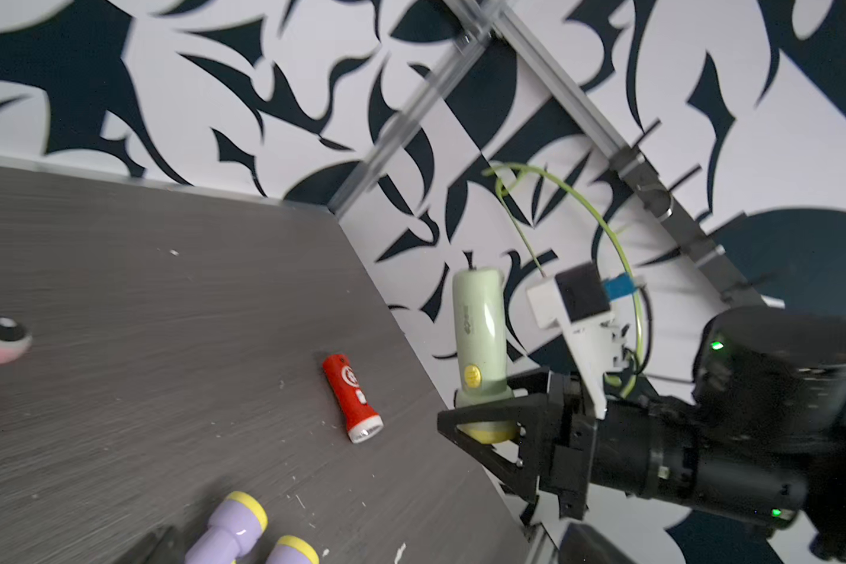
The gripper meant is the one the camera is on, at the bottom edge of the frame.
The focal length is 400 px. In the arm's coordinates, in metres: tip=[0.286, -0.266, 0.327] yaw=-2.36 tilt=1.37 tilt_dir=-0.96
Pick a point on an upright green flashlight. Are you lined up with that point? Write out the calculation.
Upright green flashlight: at (477, 327)
Spot straight below the gripper: below the picture
Offset right in the picture ≈ 0.120 m
Offset up in the picture ≈ 0.175 m
Picture right, in the arm's axes = (cos(yaw), sin(yaw)) = (cos(-2.36), sin(-2.36)) = (-0.710, -0.704)
Picture up, in the arm's axes = (-sin(yaw), cos(yaw)) = (0.704, -0.710)
Move = offset right × picture right + offset up × picture up = 0.120 × (-0.710, -0.704) + 0.175 × (0.704, -0.710) = (0.038, -0.209) m
New position = tip + move = (0.286, -0.266) + (0.038, -0.209) = (0.324, -0.475) m
Length of the move = √(0.038² + (-0.209)²) = 0.212 m
Lined up (within 0.02 m)? 0.212 ≥ 0.02, so no
